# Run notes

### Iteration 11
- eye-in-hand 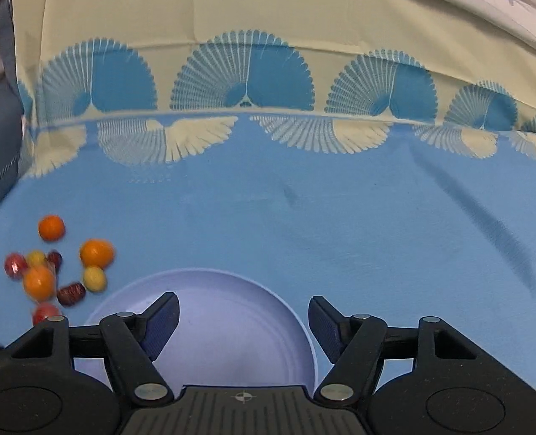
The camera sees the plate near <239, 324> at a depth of 273 mm.
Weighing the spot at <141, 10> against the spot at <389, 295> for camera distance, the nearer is the spot at <389, 295>.

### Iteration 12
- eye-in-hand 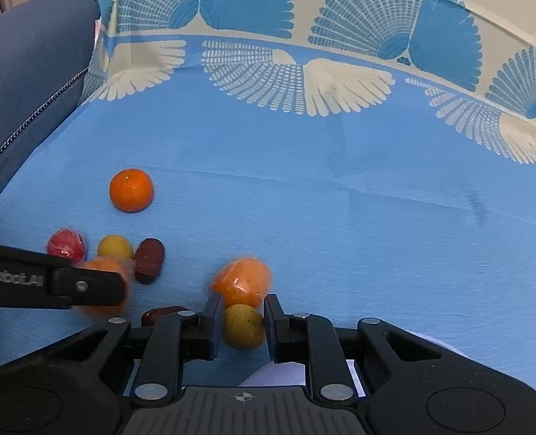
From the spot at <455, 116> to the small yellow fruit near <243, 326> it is 399 mm.
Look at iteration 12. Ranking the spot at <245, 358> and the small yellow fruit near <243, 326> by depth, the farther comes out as the spot at <245, 358>.
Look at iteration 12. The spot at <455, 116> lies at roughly 361 mm from the camera.
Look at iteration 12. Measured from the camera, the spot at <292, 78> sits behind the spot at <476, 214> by 123 mm.
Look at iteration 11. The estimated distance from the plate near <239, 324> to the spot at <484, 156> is 591 mm.
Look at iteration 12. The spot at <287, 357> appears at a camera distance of 95 mm.
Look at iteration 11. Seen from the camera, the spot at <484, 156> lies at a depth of 536 mm.
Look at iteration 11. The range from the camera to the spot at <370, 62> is 556 mm.
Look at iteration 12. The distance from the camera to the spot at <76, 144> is 295 mm.
